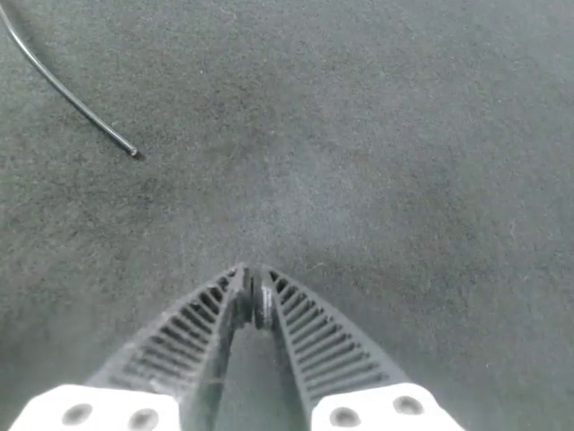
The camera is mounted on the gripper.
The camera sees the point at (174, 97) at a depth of 7.5 in.
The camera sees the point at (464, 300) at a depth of 6.9 in.
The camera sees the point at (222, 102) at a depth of 7.6 in.
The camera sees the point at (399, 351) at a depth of 6.5 in.
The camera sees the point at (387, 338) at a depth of 6.5 in.
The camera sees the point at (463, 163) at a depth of 7.8 in.
